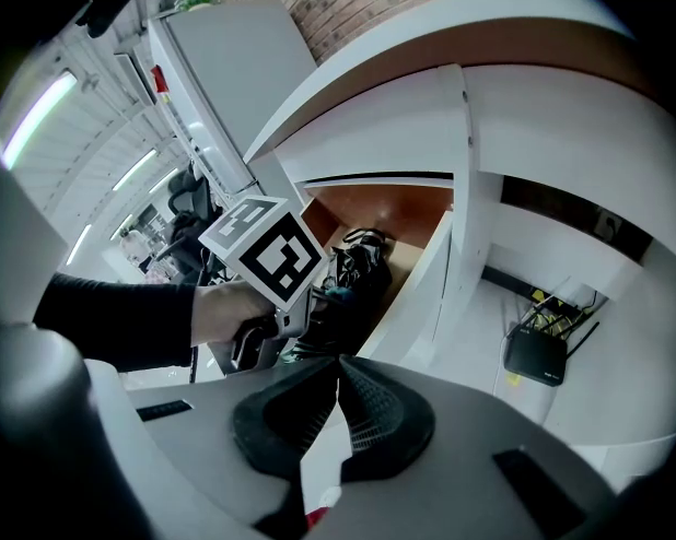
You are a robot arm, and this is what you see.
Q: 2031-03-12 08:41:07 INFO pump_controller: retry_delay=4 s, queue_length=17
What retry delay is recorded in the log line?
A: The recorded retry delay is 4 s.
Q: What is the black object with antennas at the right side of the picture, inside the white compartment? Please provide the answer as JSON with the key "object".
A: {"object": "router"}
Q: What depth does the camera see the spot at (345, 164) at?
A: Around 7.1in
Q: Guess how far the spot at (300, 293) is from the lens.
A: Around 5.4in
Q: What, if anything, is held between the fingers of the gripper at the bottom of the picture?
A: Nothing clearly visible.
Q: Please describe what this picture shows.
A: A wide-angle view from a gripper shows an open drawer containing dark items in a white furniture unit, with a person's hand holding a device bearing black-and-white markers and an indoor space with ceiling lights in the background.
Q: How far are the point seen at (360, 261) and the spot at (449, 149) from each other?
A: Around 6.6in
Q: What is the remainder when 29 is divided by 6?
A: The remainder is 5.
